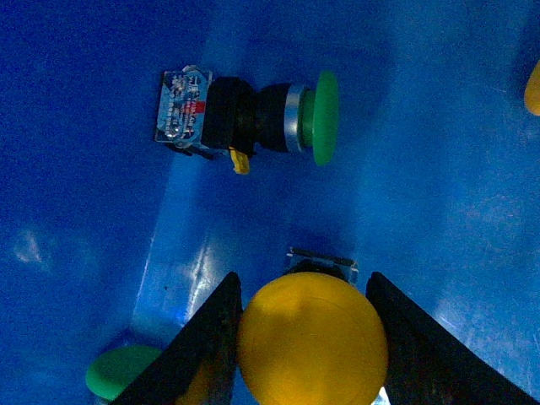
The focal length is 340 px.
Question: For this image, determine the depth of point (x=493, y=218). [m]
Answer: 0.147 meters

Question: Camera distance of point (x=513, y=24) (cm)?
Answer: 14.6 centimeters

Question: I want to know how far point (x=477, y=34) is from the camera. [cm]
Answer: 15.1 centimeters

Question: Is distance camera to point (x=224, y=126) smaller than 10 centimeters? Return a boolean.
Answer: false

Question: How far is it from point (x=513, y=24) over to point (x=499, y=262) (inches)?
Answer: 4.1 inches

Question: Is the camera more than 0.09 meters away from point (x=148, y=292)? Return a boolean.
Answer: true

